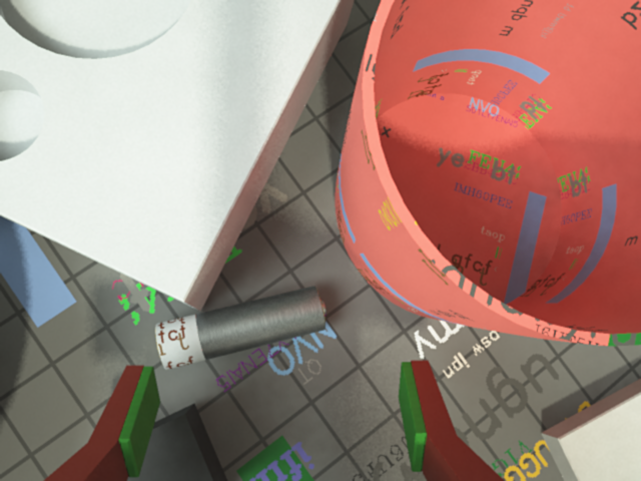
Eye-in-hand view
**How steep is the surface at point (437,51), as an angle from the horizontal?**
85°

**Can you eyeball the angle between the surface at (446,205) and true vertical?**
90°

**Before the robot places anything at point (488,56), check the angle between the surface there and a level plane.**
85°

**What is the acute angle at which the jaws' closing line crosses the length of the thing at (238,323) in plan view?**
13°

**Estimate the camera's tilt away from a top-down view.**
12°

